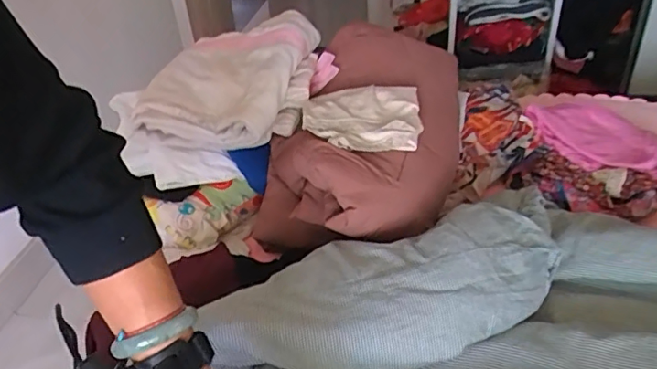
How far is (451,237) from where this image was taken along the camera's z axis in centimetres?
62.2

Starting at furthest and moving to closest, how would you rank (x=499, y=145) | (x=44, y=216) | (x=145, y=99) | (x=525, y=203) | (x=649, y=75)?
(x=649, y=75) → (x=499, y=145) → (x=145, y=99) → (x=525, y=203) → (x=44, y=216)

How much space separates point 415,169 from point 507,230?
0.496ft

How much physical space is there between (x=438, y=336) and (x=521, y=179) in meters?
0.436

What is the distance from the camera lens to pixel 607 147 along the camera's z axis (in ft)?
2.923

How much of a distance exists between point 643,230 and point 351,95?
43.6cm

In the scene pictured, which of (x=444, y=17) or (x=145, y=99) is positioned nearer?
(x=145, y=99)

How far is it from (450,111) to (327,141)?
26.4 centimetres

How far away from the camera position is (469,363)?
1.959 ft

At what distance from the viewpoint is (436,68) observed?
0.882 m

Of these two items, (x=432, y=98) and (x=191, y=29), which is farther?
(x=191, y=29)

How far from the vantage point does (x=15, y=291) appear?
1.404m

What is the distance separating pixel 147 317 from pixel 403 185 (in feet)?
1.343

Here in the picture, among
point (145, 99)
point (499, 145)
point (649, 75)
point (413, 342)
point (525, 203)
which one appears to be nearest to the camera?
point (413, 342)

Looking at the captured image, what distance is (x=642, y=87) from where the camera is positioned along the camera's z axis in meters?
1.757

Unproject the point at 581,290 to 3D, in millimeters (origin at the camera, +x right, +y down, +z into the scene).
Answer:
(330, 139, 693)

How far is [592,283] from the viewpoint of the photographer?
691 mm

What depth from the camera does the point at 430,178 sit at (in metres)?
0.721

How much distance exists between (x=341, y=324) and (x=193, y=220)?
36.1 centimetres

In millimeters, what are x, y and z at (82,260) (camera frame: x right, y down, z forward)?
(-177, 55, 382)

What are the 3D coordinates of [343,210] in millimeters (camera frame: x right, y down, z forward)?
(19, 33, 671)

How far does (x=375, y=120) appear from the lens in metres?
0.763

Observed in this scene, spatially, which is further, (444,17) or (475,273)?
(444,17)
